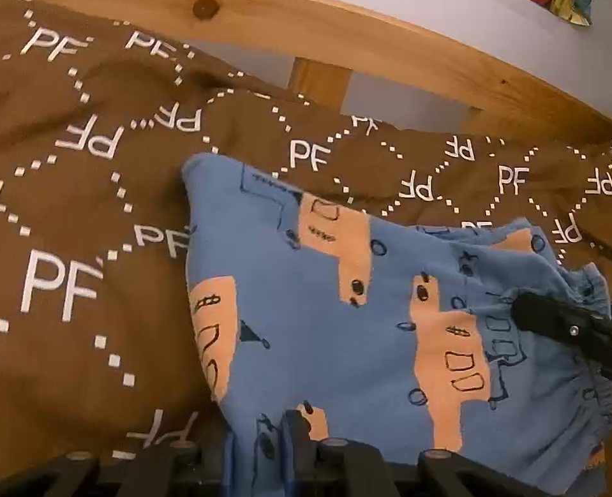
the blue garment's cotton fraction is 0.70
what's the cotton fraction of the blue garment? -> the blue garment's cotton fraction is 0.70.
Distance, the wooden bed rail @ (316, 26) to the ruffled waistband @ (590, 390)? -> The distance of the wooden bed rail @ (316, 26) from the ruffled waistband @ (590, 390) is about 32.2 cm.
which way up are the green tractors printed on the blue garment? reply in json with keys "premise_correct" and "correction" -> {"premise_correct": false, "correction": "the vehicles printed on the blue garment are orange, not green"}
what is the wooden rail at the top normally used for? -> it's normally used to keep someone or the bedding from falling off the edge of a bed.
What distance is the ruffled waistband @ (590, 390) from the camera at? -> The ruffled waistband @ (590, 390) sits 20.4 cm from the camera.
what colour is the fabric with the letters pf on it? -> it's brown with white lettering.
